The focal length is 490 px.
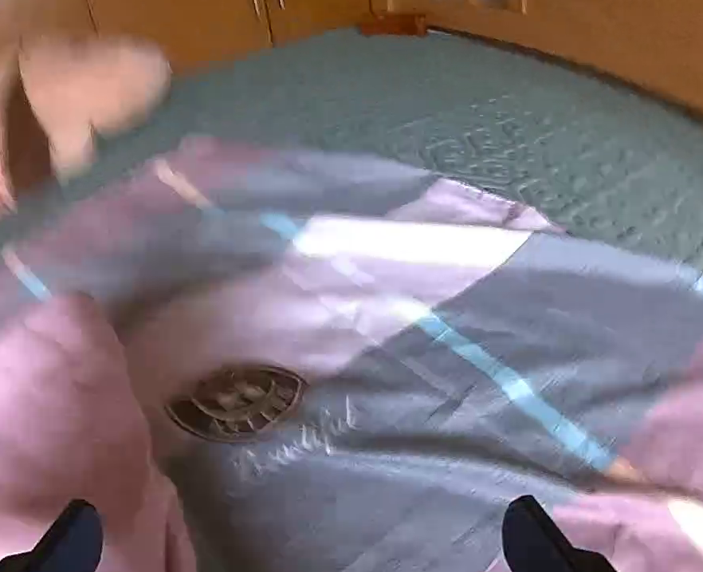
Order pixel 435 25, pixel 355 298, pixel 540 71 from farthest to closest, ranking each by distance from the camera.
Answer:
pixel 435 25 → pixel 540 71 → pixel 355 298

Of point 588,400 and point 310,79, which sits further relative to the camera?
point 310,79

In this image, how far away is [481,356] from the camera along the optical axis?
1.102 ft

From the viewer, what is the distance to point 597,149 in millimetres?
579

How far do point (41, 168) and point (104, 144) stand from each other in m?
0.115

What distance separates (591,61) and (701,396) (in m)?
0.777

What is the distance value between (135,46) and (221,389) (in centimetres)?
75.0

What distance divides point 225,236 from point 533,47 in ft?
2.694

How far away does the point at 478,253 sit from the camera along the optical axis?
41.2 cm

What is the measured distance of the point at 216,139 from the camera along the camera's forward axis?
684mm

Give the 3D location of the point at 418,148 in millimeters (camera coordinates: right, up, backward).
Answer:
(83, 171, -589)

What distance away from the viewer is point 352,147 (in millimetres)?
605

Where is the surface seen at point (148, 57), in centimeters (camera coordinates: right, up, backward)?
(-34.6, 42.3, -76.0)

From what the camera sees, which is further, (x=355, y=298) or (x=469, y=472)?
(x=355, y=298)

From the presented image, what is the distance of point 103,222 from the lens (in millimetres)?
542

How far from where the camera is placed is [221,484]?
263 mm

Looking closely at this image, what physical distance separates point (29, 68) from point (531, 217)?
0.796 m

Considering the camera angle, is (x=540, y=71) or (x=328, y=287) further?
(x=540, y=71)

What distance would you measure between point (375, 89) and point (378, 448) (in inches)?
26.45

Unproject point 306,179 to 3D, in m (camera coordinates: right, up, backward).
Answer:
(-0.048, 0.120, -0.539)

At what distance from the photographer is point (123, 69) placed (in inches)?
28.11

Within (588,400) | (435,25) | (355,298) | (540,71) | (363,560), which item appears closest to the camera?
(363,560)

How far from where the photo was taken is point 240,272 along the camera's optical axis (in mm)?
422
